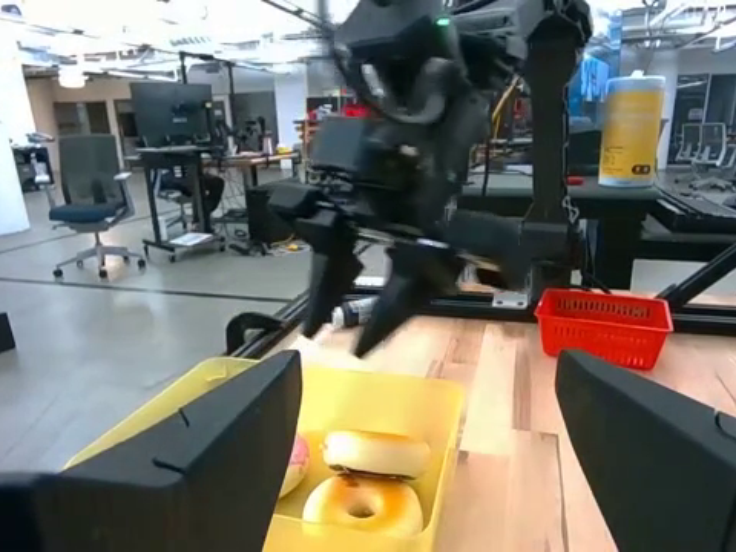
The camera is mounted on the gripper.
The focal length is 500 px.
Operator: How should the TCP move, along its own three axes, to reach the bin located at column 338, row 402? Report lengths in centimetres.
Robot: You'd move 5.9cm to the left, 21.4cm down and 30.7cm forward.
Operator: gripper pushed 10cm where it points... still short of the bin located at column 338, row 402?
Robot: Yes.
